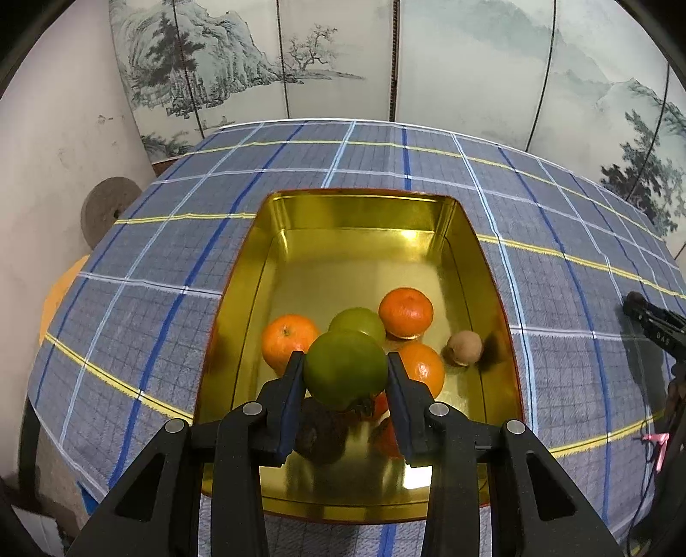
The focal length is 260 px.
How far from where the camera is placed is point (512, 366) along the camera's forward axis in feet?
0.411

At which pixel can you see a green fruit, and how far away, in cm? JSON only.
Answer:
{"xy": [345, 371], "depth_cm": 9.7}

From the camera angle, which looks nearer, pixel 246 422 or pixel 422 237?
pixel 246 422

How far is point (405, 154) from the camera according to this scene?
0.371 metres

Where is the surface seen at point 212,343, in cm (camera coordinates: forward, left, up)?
(13.7, 7.6, -3.1)

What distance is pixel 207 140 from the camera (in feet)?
1.539

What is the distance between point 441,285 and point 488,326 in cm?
6.6

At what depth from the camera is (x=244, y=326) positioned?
0.189 metres

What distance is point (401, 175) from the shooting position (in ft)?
1.078

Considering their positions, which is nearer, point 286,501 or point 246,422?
point 246,422

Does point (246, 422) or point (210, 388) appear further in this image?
point (210, 388)

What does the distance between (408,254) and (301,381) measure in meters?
0.173

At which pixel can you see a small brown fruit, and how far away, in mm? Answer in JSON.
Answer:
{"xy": [464, 347], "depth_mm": 161}

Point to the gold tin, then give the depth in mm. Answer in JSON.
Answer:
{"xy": [360, 214], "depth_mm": 242}

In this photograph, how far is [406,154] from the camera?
14.68 inches

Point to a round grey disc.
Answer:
(105, 214)

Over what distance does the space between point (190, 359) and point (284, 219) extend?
154 millimetres

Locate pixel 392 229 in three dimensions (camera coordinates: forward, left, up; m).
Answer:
(0.254, -0.049, 0.061)

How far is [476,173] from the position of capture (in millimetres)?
343

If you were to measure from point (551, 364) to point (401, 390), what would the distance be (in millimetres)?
179

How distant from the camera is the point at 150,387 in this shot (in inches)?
6.44

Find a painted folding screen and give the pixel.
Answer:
(343,60)
